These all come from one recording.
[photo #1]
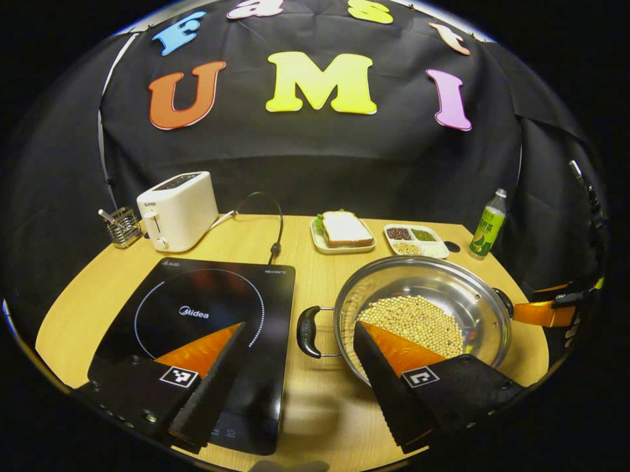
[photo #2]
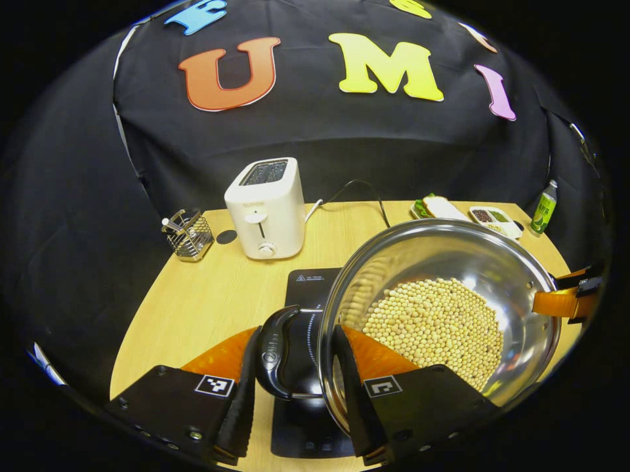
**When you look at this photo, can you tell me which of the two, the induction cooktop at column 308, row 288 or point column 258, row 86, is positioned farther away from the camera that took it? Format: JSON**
{"estimate": "point column 258, row 86"}

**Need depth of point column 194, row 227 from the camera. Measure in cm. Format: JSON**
{"estimate_cm": 41.1}

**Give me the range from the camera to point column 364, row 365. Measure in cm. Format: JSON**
{"estimate_cm": 8.3}

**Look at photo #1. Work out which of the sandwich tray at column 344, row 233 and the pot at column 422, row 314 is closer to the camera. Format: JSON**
{"estimate": "pot"}

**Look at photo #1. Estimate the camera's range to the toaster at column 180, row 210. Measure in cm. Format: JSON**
{"estimate_cm": 39.2}

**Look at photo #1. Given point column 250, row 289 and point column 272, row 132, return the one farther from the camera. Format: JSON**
{"estimate": "point column 272, row 132"}

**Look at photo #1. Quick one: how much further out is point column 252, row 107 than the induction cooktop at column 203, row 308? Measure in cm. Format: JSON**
{"estimate_cm": 28.0}

